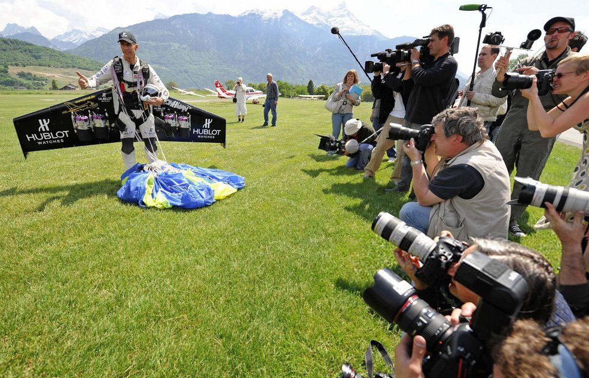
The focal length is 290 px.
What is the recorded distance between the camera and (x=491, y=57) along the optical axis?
15.7 ft

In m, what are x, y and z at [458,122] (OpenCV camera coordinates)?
(1.47, -0.59, 2.57)

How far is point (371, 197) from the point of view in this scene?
5.17m

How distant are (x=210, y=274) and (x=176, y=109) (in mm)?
4810

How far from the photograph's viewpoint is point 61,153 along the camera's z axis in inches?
323

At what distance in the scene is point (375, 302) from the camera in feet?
4.52

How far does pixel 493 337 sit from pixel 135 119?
6048mm

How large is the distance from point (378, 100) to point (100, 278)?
6992 mm

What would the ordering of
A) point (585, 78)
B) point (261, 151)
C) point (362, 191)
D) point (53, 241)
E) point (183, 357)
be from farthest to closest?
point (261, 151), point (362, 191), point (53, 241), point (585, 78), point (183, 357)

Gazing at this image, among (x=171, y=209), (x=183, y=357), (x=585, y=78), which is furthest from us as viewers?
(x=171, y=209)

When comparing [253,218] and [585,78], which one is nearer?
[585,78]

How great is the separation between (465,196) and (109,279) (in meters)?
3.45

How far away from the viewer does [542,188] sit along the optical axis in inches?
72.5

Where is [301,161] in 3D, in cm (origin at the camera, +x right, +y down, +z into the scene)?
(19, -74, 765)

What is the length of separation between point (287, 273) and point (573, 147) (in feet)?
46.0

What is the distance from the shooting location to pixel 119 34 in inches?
196

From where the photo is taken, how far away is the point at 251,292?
2.76 meters

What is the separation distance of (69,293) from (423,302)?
3.01 m

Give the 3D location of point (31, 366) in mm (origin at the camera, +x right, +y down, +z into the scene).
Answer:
(-1810, 1224, 1963)

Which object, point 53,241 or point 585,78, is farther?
point 53,241

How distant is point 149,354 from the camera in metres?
2.09

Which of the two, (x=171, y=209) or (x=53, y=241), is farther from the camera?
(x=171, y=209)

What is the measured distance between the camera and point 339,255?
3.43 meters
